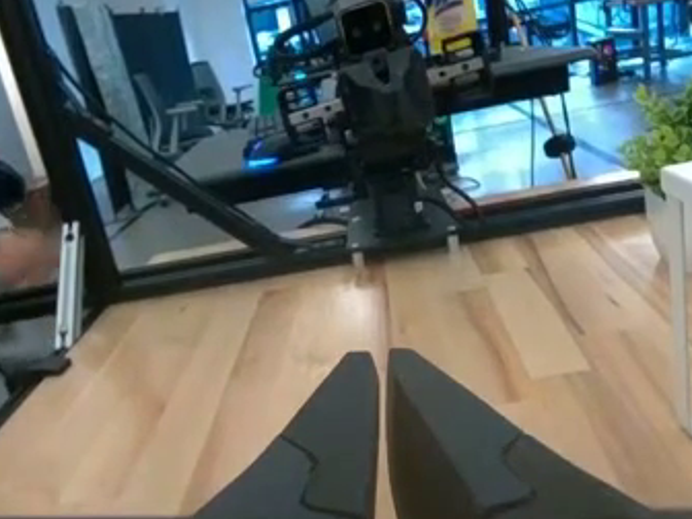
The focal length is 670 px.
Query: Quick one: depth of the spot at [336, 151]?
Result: 1138 mm
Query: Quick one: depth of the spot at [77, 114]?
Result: 730 mm
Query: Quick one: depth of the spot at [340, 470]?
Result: 66 mm
